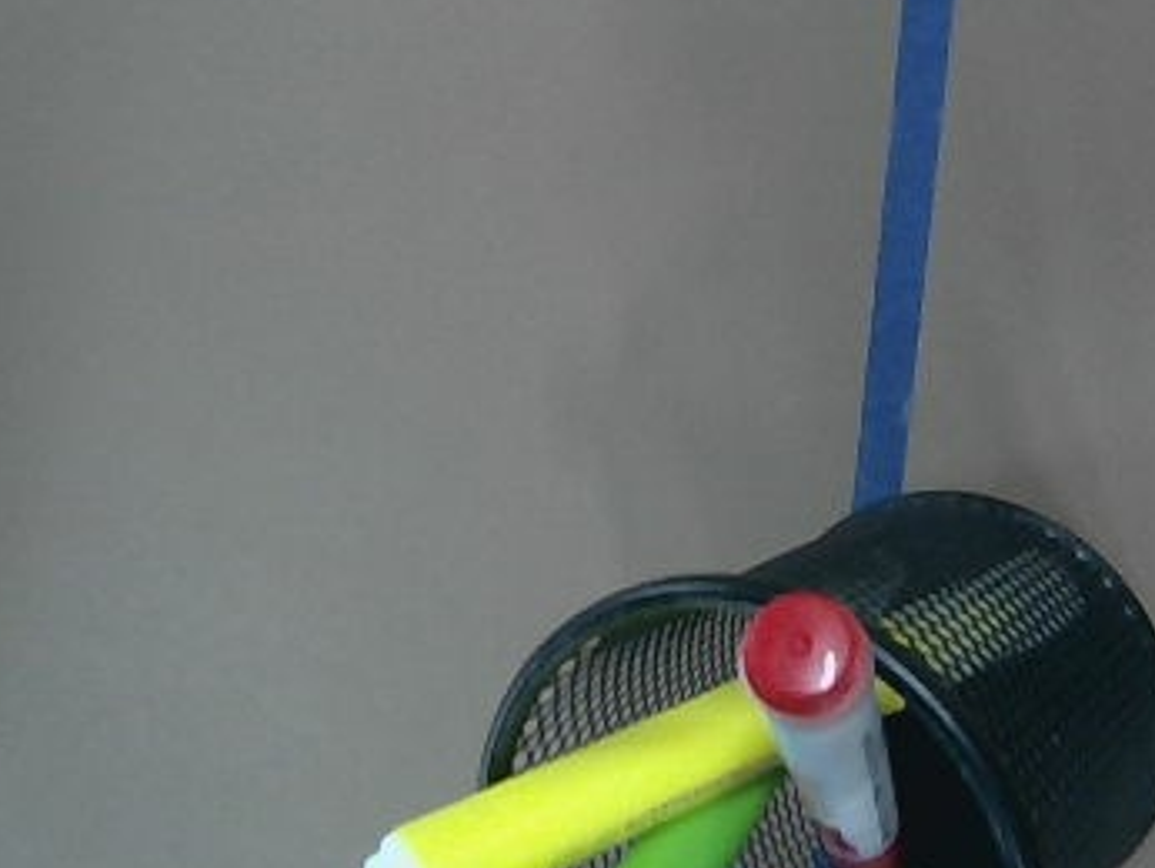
is the red cap at (809, 649) thinner than 36 millimeters across yes
